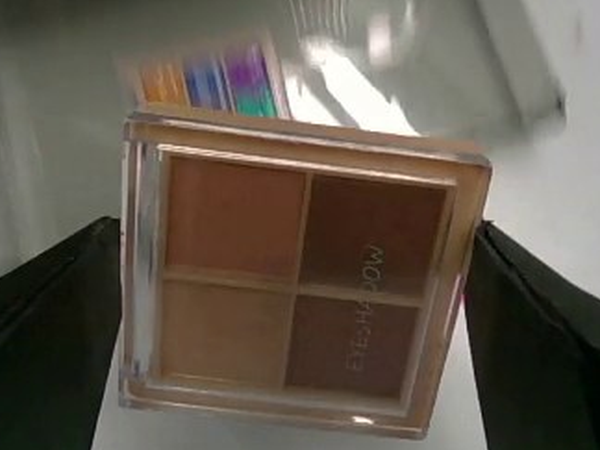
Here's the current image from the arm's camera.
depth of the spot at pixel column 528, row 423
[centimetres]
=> 10.5 cm
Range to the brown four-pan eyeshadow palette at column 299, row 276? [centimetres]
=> 14.1 cm
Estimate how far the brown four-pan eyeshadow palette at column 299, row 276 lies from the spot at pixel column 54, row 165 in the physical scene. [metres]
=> 0.223 m
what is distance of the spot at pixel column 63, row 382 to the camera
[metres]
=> 0.116 m
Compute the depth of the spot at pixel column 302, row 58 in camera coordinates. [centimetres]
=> 32.3 cm
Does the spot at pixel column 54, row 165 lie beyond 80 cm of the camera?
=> no
